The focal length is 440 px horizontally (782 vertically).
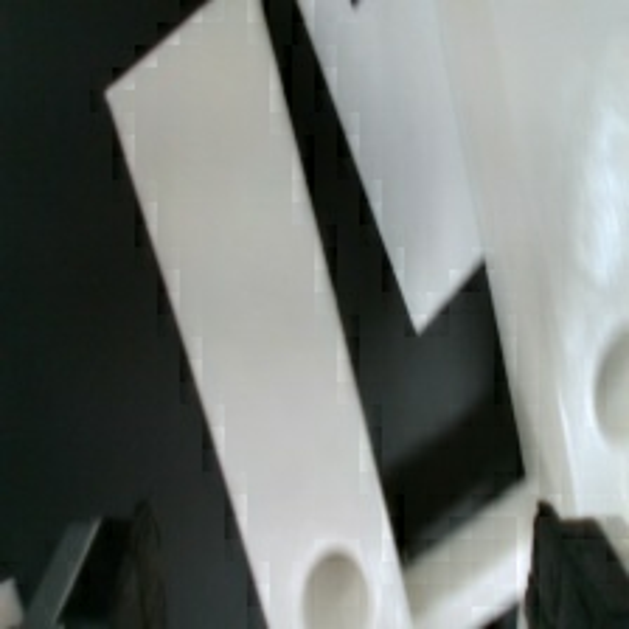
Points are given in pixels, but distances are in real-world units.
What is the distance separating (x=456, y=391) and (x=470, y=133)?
44 millimetres

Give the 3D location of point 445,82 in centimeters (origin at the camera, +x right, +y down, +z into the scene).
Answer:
(3.5, -3.5, 12.3)

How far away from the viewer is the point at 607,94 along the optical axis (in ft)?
0.398

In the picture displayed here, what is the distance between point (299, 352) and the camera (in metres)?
0.103

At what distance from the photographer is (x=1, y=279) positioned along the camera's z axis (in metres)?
0.125

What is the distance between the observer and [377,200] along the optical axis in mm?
127

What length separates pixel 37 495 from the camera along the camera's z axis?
0.135 meters

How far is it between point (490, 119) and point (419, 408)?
5.1 centimetres

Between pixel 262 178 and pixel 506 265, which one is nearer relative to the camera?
pixel 262 178

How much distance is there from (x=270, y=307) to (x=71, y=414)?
72 mm

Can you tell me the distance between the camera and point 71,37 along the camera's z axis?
118mm

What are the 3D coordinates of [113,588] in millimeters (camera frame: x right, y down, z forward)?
(-33, 25, 71)

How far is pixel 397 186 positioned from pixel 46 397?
10.8 cm

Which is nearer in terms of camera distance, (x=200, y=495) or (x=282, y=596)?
(x=282, y=596)

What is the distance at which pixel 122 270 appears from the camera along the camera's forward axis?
0.415 feet

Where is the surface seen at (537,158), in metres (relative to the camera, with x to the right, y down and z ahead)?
(0.061, -0.024, 0.124)

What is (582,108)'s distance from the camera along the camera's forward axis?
0.122 metres

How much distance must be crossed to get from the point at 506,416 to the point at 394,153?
0.059 meters

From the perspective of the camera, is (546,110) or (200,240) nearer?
(200,240)

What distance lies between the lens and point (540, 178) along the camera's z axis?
124mm

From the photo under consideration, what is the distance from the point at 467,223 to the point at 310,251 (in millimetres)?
54
